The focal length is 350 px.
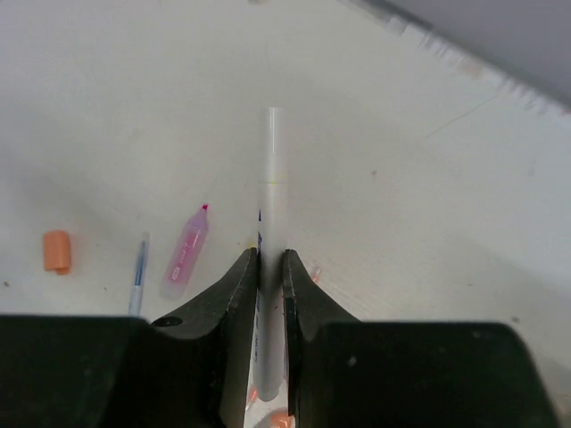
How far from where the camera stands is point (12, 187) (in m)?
0.38

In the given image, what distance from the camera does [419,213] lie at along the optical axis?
1.222ft

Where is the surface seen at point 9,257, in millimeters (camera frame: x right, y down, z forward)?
(-295, 40, 368)

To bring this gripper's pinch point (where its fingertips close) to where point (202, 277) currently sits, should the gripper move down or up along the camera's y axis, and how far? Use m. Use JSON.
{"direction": "down", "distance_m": 0.044}

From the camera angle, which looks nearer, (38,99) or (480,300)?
(480,300)

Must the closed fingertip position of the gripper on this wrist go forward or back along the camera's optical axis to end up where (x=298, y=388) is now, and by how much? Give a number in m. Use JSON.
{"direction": "back", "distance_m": 0.091}

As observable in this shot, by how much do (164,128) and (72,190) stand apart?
0.397 ft

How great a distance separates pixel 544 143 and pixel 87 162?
51.2cm

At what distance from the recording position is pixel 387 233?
0.37 metres

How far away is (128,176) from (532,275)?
1.455ft

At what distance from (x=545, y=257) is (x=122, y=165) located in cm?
46.5

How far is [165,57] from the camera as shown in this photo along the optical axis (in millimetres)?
410

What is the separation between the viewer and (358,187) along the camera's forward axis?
0.38 m

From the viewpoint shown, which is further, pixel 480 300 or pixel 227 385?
pixel 480 300

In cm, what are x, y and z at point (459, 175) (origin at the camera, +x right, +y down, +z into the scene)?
(19.0, -4.8, 38.0)

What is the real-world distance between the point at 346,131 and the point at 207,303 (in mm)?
337

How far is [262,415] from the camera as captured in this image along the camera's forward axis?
33.6 cm

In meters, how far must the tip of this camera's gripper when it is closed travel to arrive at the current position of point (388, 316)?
0.25

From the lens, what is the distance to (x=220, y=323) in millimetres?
74

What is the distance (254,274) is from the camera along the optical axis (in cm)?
12.2

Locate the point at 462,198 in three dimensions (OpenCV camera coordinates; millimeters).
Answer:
(191, -23, 375)

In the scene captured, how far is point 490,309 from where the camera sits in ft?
1.16

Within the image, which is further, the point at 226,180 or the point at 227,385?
the point at 226,180

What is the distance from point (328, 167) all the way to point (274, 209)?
0.805 feet

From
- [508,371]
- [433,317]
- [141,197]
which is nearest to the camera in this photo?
[508,371]

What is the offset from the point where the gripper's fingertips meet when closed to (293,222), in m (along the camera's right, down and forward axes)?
(0.014, -0.013, 0.223)

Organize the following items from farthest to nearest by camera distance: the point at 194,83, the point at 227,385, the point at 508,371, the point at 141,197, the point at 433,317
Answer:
1. the point at 194,83
2. the point at 141,197
3. the point at 433,317
4. the point at 227,385
5. the point at 508,371
